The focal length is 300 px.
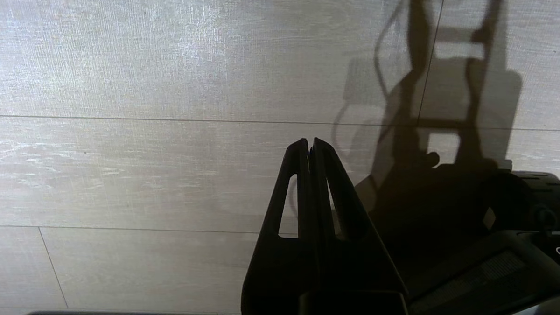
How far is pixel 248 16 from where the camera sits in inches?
15.16

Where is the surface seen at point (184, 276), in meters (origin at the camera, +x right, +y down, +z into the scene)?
(-0.179, 0.223, 0.563)

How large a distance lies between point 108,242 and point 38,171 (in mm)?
163

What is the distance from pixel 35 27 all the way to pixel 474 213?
696mm

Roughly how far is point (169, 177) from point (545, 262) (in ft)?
1.528

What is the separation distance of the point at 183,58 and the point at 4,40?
237 millimetres

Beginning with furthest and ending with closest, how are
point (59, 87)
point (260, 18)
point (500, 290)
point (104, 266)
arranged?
point (104, 266)
point (59, 87)
point (260, 18)
point (500, 290)

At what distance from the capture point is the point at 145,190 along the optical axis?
49.0 centimetres

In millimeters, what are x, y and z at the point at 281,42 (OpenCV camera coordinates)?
(2, -149, 397)

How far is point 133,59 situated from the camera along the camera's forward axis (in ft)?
1.343

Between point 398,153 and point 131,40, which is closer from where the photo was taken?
point 131,40

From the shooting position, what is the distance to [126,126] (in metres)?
0.447

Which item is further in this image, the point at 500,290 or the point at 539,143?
the point at 539,143

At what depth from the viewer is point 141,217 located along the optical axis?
0.512m

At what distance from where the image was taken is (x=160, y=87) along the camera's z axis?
1.389ft

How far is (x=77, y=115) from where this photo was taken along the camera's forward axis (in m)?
0.443

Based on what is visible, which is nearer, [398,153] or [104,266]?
[398,153]

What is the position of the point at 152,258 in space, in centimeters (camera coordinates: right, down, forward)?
(-23.1, 18.4, 54.8)

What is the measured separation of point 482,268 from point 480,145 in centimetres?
22.6

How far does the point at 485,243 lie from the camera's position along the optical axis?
30.8cm

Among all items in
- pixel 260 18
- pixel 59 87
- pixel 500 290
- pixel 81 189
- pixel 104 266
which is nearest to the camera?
pixel 500 290

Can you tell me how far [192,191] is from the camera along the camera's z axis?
1.604ft

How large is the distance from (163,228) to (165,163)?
12.5 centimetres
